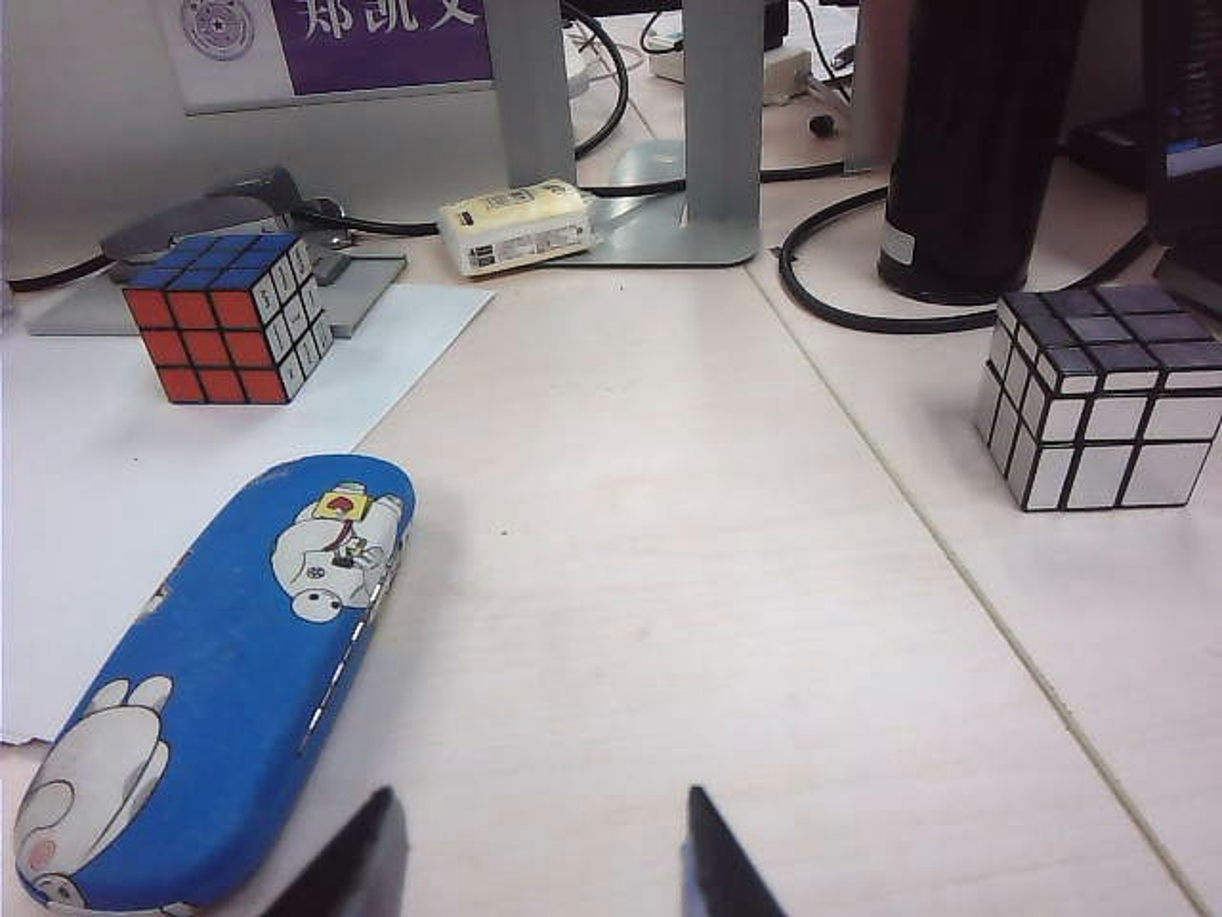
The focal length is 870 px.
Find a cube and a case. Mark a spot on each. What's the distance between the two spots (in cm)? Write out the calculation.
Cube: pixel (231, 316), depth ~ 37.3 cm
Case: pixel (159, 801), depth ~ 20.0 cm
Offset in the image plane ~ 15.2 cm
Depth offset = 37.3 - 20.0 = 17.3 cm
Total distance = sqrt(offset in the image plane**2 + depth offset**2) = sqrt(15.2**2 + 17.3**2) = 23.0 cm
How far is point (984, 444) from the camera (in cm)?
34.4
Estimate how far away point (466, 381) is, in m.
0.406
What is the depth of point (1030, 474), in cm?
30.3
